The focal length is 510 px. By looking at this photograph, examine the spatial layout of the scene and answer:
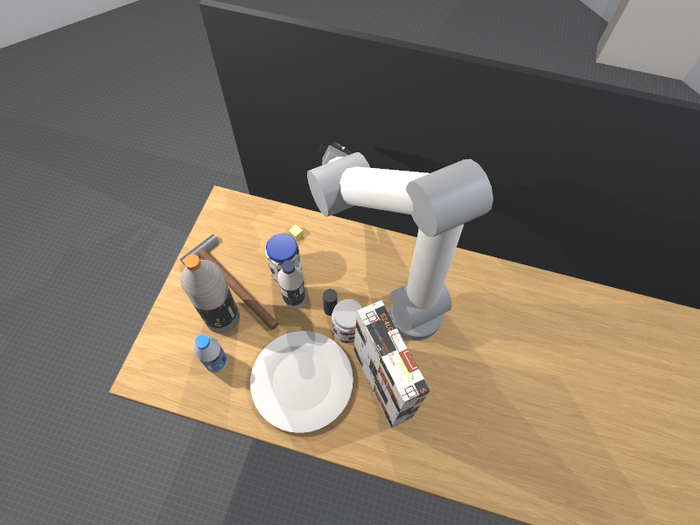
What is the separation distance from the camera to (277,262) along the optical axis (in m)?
1.245

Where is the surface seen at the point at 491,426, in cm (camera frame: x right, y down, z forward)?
(33.1, 38.4, 119.6)

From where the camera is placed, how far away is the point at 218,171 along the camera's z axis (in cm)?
269.6

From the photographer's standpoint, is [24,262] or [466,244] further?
[24,262]

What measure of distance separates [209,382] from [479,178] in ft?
2.626

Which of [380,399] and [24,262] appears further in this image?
[24,262]

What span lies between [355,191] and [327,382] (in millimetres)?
499

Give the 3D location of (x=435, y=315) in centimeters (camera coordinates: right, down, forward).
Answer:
(20.2, 12.5, 121.0)

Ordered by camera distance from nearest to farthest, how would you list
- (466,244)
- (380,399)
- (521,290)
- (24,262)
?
(380,399), (521,290), (466,244), (24,262)

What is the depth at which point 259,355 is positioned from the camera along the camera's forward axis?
4.102ft

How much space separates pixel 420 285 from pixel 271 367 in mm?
426

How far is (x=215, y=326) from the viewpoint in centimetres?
124.6

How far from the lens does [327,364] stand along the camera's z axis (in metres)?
1.253

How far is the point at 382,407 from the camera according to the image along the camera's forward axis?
1185 mm

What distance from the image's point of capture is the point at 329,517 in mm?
1949

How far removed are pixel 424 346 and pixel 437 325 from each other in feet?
0.204

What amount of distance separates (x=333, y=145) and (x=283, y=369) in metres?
0.556

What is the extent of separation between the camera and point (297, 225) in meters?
1.442

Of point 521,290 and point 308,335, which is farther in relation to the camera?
point 521,290

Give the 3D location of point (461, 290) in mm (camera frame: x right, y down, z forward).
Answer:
(297, 73, 1358)

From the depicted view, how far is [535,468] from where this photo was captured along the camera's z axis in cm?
115.5

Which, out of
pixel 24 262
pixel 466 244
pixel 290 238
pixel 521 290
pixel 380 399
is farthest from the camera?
pixel 24 262

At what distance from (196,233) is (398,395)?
2.514 ft
